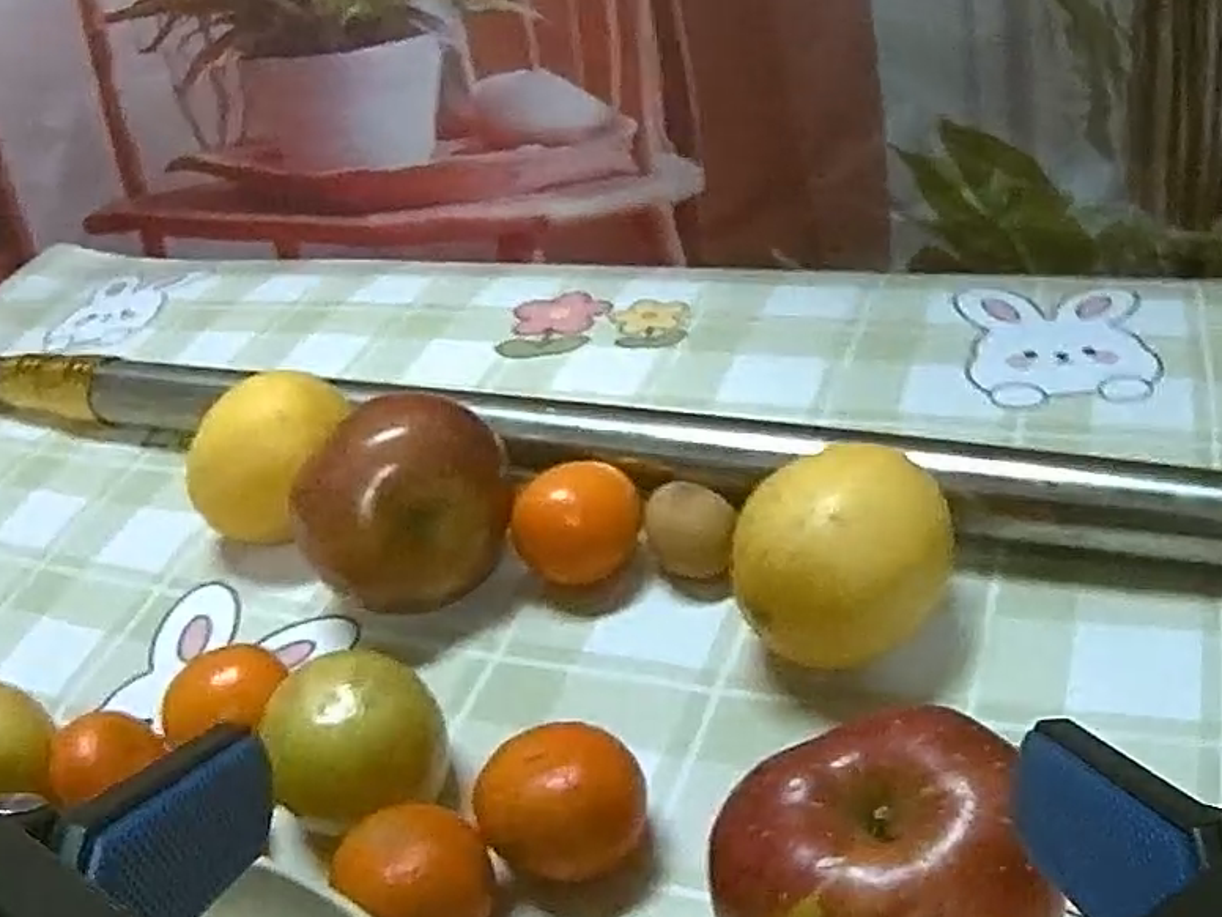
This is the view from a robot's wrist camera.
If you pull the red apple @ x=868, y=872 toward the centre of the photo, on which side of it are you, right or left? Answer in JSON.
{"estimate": "left"}
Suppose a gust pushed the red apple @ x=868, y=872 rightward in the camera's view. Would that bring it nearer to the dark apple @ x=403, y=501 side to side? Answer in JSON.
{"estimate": "no"}
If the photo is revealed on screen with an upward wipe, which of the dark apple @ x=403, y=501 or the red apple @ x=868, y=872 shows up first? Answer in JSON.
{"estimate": "the red apple"}
